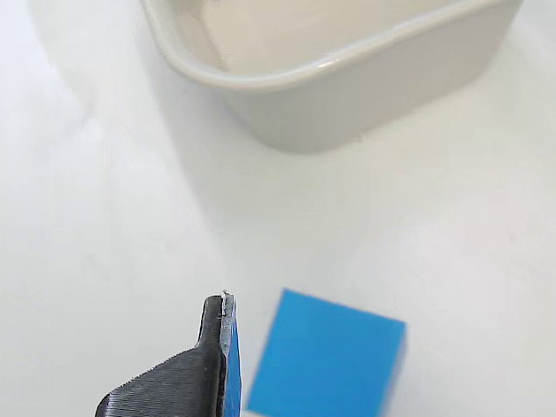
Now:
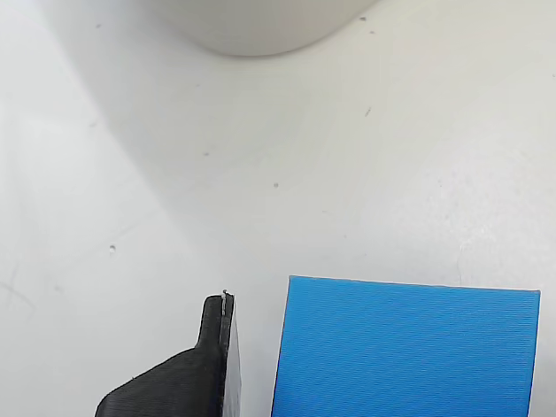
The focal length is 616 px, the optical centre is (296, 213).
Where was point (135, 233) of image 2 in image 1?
[208, 243]
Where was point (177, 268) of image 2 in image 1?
[229, 269]
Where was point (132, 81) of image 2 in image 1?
[223, 148]
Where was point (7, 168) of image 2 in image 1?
[126, 178]
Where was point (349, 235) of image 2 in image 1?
[330, 274]
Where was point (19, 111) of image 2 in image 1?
[140, 142]
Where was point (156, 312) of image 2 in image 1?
[210, 291]
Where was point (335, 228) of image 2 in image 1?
[324, 269]
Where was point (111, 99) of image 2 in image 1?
[207, 156]
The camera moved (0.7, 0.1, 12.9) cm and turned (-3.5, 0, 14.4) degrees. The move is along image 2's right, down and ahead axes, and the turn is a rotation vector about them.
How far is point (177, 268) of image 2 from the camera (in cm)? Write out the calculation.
Same point in image 1: (229, 269)
Lens distortion: small
Corrected for the turn = (229, 269) rotated by (3.5, 0, -14.4) degrees = (241, 246)
Shift in x = 241 - 177 = 64 px
Pixels from centre = 241 - 296 = -55 px
Depth = (focal length × move right - pixels from centre × move ahead) / shift = (616 × 0.7 - (-55) × 12.9) / 64 = (431.2 - (-709.5)) / 64 = 1140.7 / 64 = 17.8 cm
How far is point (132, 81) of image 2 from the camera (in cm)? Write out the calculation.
Same point in image 1: (223, 148)
Lens distortion: too large to triangulate
Estimated depth ≈ 19.7 cm
